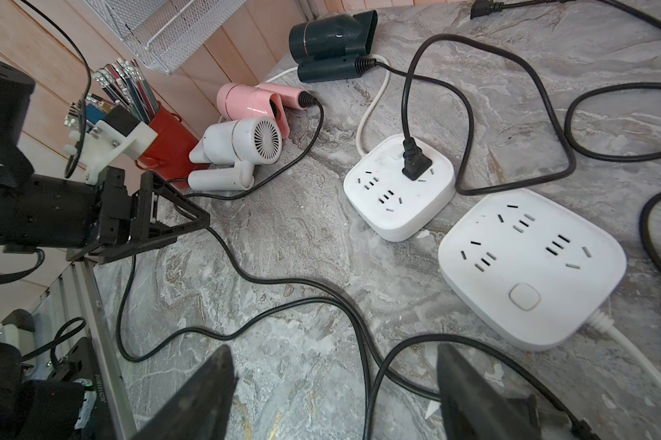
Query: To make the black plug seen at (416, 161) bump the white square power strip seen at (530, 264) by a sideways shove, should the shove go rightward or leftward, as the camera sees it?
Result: Rightward
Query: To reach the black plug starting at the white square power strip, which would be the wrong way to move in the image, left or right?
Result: Right
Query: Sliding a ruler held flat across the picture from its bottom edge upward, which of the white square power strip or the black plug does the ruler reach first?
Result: The white square power strip
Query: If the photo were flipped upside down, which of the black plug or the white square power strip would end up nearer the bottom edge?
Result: The black plug
